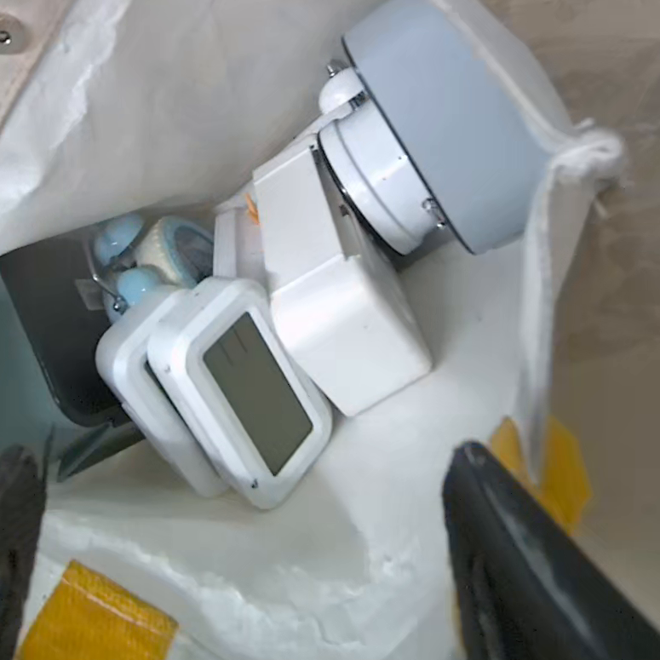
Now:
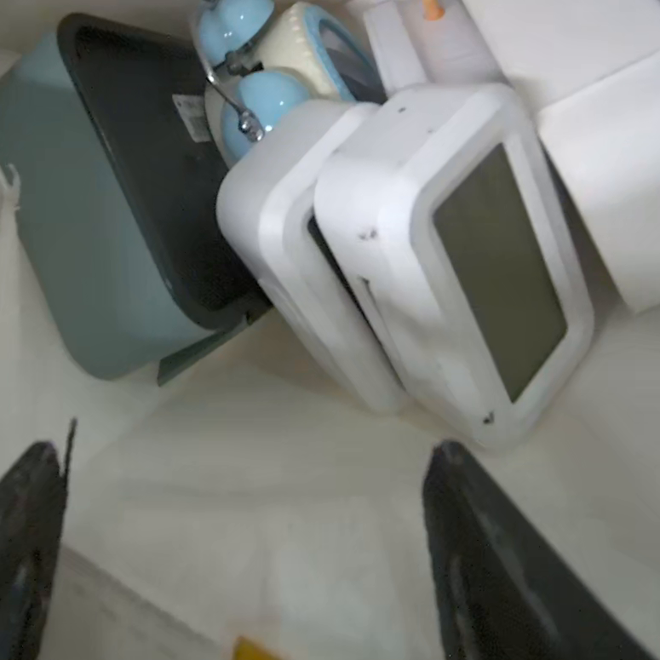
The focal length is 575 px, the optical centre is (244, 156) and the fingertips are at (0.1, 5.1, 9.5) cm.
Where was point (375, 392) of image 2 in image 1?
[195, 471]
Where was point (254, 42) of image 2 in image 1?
[129, 248]
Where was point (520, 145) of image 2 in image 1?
[259, 313]
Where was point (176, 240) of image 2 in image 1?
[63, 374]
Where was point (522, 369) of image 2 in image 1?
[282, 453]
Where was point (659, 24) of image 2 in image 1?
[333, 244]
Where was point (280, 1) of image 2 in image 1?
[151, 219]
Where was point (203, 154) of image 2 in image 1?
[95, 318]
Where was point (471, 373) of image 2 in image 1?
[238, 455]
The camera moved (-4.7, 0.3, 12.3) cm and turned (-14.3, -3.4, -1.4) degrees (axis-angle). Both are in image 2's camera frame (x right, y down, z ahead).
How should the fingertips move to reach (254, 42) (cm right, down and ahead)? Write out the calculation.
Same point in image 1: (129, 248)
Lens distortion: small
With the camera's turn undone = (129, 248) rotated by (14.3, 3.4, 1.4) degrees = (165, 101)
Shift in x = 165 - 254 = -89 px
Pixels from centre = 165 - 244 = -79 px
Depth = (focal length × move right - pixels from centre × move ahead) / shift = (575 × (-4.7) - (-79) × 12.3) / (-89) = (-2702.5 - (-971.7)) / (-89) = -1730.8 / (-89) = 19.4 cm
Right of the camera ≈ 0.3 cm
Down from the camera ≈ -3.6 cm
From the fingertips = (right, down, depth) - fingertips = (0.3, -3.6, 19.4) - (0.1, 5.1, 9.5) = (0.2, -8.7, 9.9) cm
If I closed now, would that point be between the fingertips? no
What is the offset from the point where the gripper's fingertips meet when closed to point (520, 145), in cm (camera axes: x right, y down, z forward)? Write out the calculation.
Same point in image 1: (259, 313)
Lens distortion: small
With the camera's turn undone = (259, 313) rotated by (14.3, 3.4, 1.4) degrees = (290, 167)
Shift in x = 290 - 520 = -230 px
Pixels from centre = 290 - 244 = 46 px
Depth = (focal length × move right - pixels from centre × move ahead) / shift = (575 × (-4.7) - 46 × 12.3) / (-230) = (-2702.5 - 565.8) / (-230) = -3268.3 / (-230) = 14.2 cm
Right of the camera = (x - centre x) × depth / focal length = (520 - 244) × 14.2 / 575 = 6.8 cm
Down from the camera = (y - centre y) × depth / focal length = (145 - 156) × 14.2 / 575 = -0.3 cm
From the fingertips = (right, down, depth) - fingertips = (6.8, -0.3, 14.2) - (0.1, 5.1, 9.5) = (6.7, -5.4, 4.7) cm
If I closed now, would that point be between the fingertips? no
